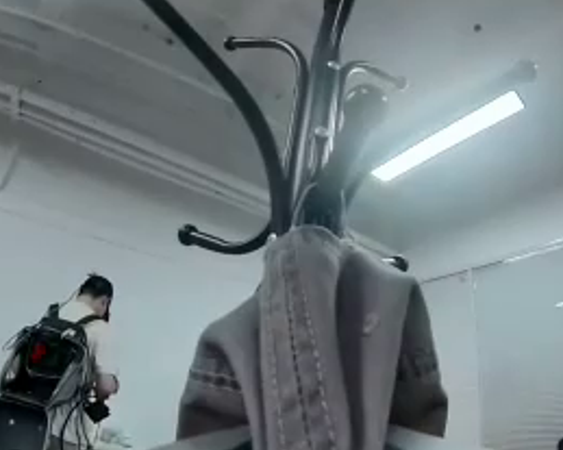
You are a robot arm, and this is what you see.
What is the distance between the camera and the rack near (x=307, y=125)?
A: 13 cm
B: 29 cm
B
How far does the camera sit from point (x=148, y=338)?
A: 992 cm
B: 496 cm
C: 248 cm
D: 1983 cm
C
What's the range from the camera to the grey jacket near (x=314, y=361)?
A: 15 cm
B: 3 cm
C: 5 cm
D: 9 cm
D
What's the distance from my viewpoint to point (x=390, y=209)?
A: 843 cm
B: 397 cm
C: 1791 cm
B
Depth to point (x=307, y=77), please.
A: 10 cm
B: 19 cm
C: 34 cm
C
